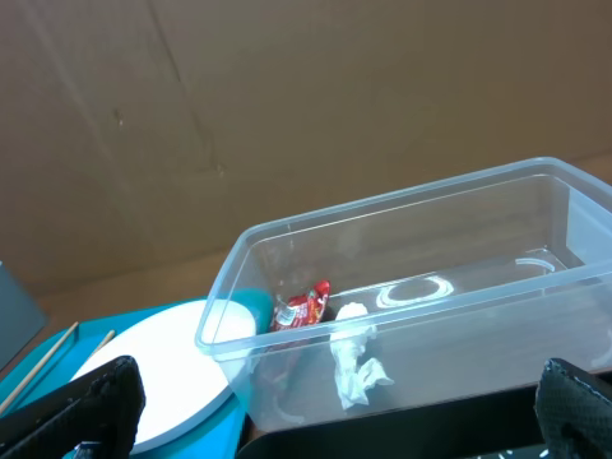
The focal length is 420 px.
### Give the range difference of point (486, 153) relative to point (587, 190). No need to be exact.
0.26 m

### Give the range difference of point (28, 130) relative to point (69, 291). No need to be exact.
-0.10 m

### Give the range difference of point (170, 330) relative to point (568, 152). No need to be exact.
-0.13 m

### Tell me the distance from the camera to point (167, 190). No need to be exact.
0.63 m

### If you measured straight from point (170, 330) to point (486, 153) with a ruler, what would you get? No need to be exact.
0.48 m

